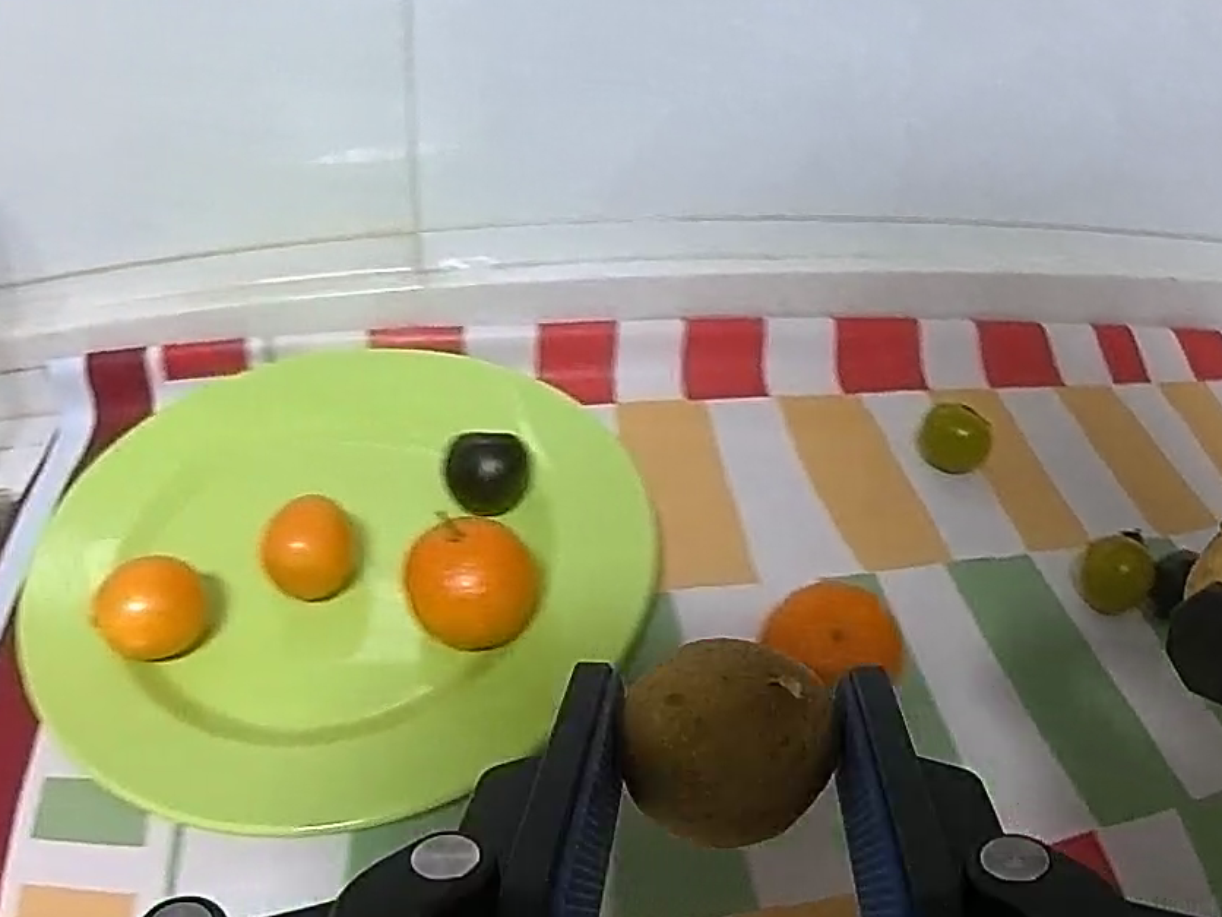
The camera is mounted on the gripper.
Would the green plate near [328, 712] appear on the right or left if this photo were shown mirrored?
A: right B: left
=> A
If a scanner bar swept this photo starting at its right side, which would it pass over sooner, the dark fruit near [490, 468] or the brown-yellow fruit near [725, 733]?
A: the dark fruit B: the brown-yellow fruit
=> B
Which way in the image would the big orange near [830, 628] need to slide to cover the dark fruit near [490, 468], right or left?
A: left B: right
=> A
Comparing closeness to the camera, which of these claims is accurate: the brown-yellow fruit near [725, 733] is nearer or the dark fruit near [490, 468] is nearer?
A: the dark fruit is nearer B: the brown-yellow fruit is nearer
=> B
